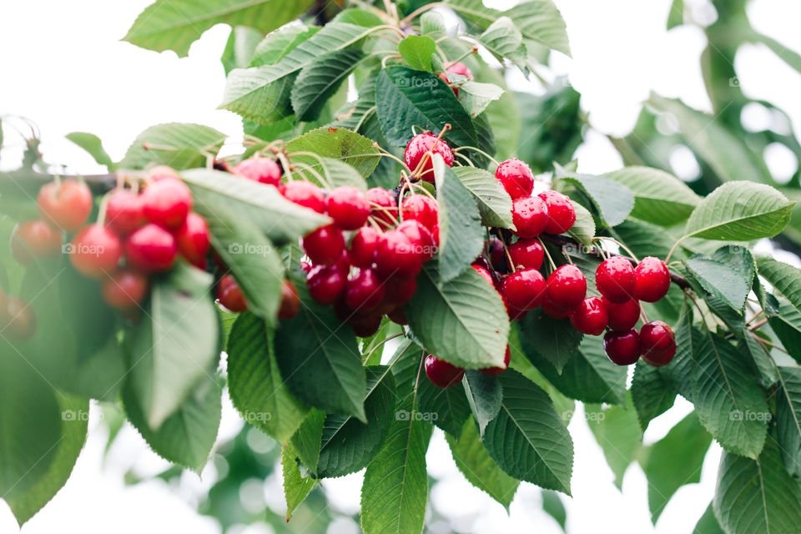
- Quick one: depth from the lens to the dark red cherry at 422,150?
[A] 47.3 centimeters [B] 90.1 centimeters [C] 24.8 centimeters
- [A]
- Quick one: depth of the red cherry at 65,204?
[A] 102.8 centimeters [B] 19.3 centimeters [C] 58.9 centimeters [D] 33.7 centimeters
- [D]
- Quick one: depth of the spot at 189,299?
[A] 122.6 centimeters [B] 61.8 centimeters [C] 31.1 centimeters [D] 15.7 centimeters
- [C]
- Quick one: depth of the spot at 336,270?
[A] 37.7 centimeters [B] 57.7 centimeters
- [A]
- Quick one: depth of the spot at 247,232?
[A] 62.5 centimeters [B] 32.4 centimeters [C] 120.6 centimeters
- [B]
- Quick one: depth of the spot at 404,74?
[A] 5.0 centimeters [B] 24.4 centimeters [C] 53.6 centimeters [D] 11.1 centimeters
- [C]
